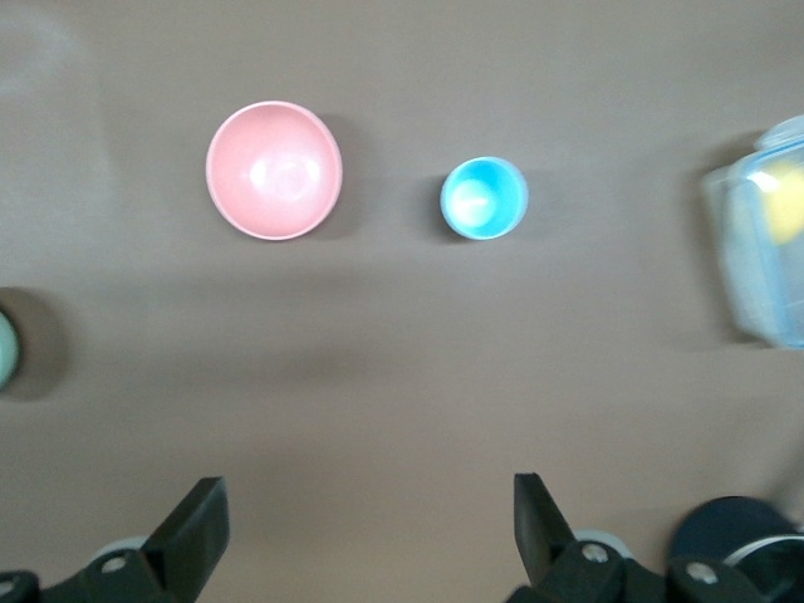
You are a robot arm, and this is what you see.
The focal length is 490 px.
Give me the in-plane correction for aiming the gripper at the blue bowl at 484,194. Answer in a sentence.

To aim the arm at the blue bowl at 484,194, jog it 10.2 centimeters to the right and 13.6 centimeters up.

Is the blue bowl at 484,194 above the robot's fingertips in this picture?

Yes.

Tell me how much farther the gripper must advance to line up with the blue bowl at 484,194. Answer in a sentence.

Projected onto the approach axis, the distance from the fingertips to the blue bowl at 484,194 comes to 39.1 centimeters.

